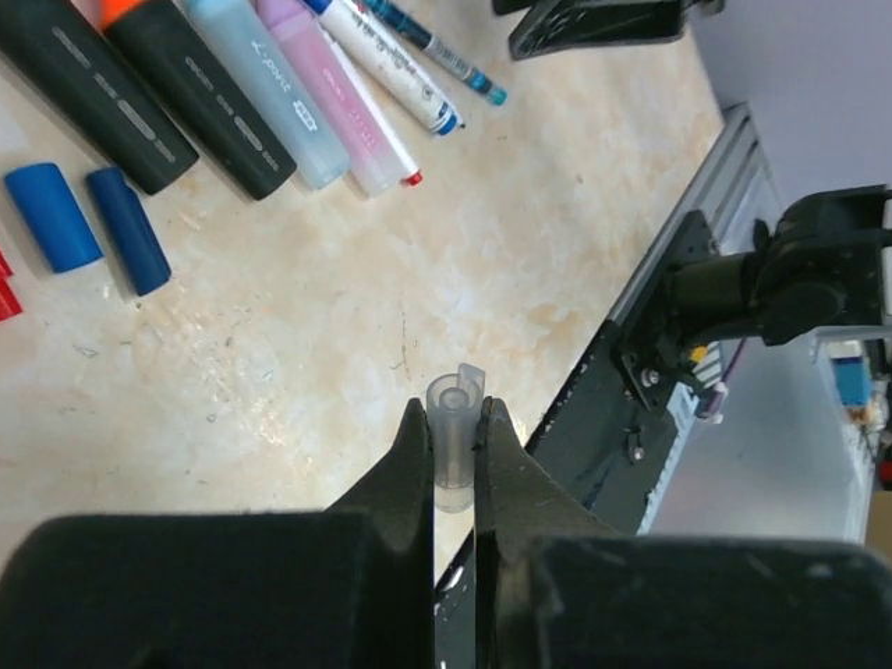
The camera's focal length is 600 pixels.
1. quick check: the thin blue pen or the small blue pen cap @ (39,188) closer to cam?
small blue pen cap
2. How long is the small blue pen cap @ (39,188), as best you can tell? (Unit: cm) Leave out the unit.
3.1
